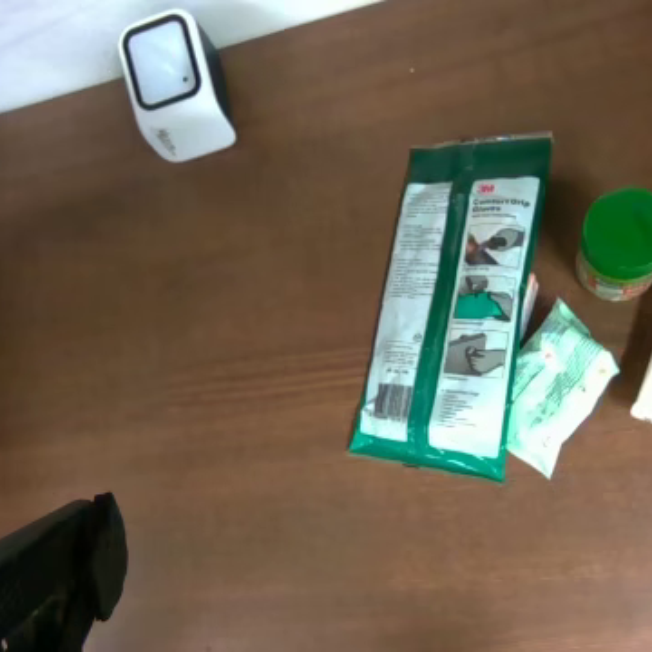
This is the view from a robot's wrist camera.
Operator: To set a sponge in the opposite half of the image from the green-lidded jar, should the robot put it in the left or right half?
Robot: Left.
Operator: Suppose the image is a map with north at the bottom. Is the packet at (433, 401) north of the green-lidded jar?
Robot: Yes.
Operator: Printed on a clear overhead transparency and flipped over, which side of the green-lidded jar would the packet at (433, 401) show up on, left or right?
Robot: Right.
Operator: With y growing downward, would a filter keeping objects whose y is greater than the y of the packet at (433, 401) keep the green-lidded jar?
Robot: No.
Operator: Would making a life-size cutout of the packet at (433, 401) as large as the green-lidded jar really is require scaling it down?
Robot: Yes.
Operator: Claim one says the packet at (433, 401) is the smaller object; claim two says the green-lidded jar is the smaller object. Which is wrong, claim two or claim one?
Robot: Claim one.
